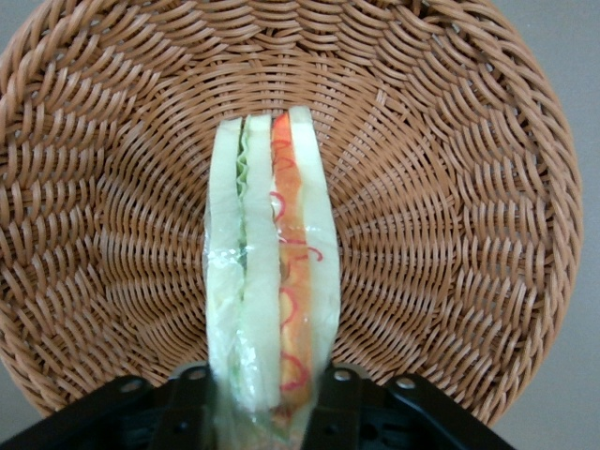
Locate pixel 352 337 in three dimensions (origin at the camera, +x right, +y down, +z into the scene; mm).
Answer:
(31, 66, 226)

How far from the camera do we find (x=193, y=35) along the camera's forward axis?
17.7 cm

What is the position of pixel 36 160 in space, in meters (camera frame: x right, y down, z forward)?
(-0.129, -0.034, 0.175)

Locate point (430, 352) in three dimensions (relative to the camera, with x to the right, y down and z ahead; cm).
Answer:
(7.9, 7.6, 22.3)

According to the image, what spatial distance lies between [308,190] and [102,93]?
117 mm

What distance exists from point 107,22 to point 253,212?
0.104 m

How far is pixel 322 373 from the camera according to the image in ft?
0.413

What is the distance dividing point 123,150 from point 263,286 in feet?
0.433

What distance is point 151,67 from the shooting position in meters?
0.184

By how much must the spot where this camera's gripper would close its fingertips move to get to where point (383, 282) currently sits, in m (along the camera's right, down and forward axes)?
(0.061, -0.021, 0.054)

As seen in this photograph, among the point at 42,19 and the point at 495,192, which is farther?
the point at 495,192

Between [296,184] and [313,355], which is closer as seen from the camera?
[313,355]

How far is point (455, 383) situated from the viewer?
0.678ft

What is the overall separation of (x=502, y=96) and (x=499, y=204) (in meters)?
0.057

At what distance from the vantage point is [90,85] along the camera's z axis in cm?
17.2

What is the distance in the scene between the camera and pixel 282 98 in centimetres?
19.6

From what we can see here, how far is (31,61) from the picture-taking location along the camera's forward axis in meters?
0.150

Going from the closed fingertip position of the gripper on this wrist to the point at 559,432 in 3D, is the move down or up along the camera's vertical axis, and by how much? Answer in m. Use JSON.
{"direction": "down", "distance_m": 0.090}

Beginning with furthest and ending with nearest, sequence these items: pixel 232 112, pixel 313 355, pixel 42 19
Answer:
pixel 232 112, pixel 42 19, pixel 313 355

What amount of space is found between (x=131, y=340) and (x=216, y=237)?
138 mm

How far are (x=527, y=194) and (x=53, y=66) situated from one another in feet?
0.737

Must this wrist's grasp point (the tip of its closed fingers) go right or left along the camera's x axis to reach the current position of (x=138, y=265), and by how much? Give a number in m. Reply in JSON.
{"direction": "left", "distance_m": 0.084}

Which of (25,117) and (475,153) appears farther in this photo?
(475,153)

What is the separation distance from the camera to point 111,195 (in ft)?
0.680

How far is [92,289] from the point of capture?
21.7 cm

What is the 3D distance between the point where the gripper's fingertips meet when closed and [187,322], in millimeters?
80

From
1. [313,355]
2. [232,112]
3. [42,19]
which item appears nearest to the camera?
[313,355]
